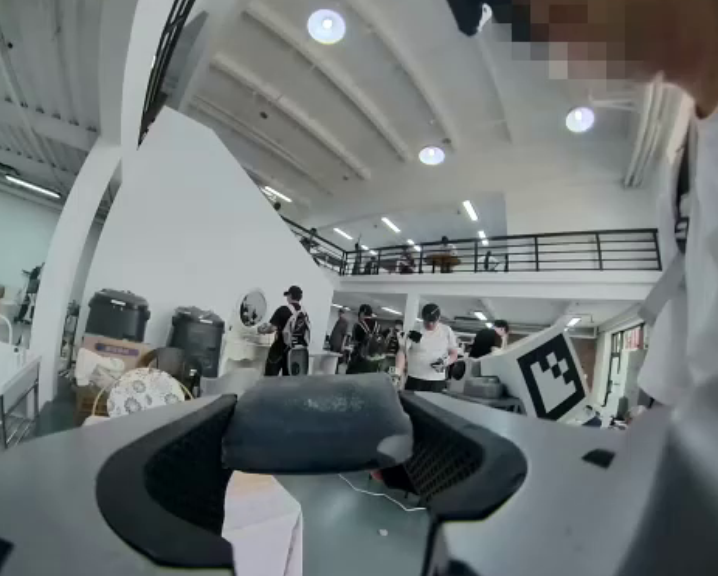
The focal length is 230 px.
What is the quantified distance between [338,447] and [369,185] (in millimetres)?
7502

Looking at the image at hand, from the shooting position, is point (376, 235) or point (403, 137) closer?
point (403, 137)

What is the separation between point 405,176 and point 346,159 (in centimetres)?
171.5

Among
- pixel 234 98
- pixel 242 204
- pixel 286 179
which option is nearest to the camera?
pixel 242 204

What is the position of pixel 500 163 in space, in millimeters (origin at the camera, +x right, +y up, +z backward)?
(3505, 2922, -5037)

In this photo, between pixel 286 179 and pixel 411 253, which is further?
pixel 286 179

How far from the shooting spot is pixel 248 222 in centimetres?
317.2

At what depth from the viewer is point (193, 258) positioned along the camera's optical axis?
2.504 metres

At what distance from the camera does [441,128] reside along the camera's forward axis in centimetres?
490.3

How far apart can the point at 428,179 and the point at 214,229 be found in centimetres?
543.5

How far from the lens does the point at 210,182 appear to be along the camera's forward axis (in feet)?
8.654

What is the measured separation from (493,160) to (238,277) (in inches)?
245.03

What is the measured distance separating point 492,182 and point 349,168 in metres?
3.890

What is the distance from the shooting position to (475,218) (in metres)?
6.522

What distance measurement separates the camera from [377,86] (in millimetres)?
4170

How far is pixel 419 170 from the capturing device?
6082 millimetres

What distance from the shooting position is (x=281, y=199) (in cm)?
767.8

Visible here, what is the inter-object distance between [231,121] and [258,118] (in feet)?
2.402

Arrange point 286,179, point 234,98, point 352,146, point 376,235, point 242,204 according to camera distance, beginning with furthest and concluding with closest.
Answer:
point 376,235 > point 286,179 > point 352,146 > point 234,98 > point 242,204

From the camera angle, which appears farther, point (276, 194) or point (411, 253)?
point (276, 194)

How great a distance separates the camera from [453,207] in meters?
6.172

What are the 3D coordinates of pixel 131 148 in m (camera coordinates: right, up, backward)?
(-2.283, 1.489, -1.488)

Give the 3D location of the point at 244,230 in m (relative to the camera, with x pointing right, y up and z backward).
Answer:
(-1.666, 0.859, -3.109)
